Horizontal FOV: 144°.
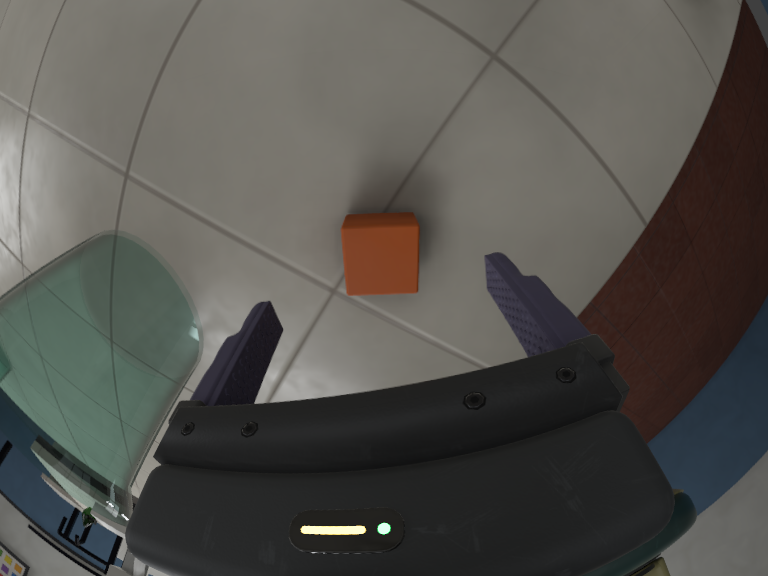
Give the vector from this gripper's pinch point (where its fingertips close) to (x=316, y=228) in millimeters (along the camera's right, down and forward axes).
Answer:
(-47, -48, 68)

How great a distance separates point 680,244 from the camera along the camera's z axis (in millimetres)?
1170

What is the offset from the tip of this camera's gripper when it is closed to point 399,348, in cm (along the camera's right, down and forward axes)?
(1.7, 5.2, 12.3)

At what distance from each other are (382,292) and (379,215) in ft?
0.176

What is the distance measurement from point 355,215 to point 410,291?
6.6 centimetres

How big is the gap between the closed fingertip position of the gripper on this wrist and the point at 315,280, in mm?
103

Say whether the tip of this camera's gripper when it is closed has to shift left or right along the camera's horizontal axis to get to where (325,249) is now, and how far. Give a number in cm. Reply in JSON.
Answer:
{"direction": "left", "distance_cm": 4.2}

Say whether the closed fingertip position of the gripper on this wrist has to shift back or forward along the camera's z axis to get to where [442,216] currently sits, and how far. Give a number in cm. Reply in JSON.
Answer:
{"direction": "forward", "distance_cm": 6.6}

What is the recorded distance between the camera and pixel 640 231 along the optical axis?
0.731 feet

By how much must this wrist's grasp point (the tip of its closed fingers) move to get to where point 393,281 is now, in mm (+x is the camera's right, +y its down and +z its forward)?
(10, -8, 53)

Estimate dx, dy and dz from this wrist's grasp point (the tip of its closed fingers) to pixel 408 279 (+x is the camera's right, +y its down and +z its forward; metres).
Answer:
(0.020, -0.009, 0.052)

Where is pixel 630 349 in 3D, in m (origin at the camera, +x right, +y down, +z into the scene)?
(1.620, 0.404, 1.517)

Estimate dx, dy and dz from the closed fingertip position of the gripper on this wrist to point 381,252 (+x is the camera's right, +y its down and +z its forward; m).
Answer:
(0.002, -0.026, 0.043)

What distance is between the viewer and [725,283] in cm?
131.1

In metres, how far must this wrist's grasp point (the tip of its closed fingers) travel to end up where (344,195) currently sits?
0.094

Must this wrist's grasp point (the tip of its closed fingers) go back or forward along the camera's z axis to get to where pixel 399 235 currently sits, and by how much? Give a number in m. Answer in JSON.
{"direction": "forward", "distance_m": 0.037}

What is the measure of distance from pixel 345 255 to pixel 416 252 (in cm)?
4.6

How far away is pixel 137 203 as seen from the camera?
0.201 metres

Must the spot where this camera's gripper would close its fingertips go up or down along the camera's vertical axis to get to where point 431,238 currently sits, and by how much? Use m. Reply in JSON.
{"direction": "up", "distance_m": 0.041}

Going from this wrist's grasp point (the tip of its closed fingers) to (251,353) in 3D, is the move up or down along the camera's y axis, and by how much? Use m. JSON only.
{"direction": "down", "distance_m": 0.025}
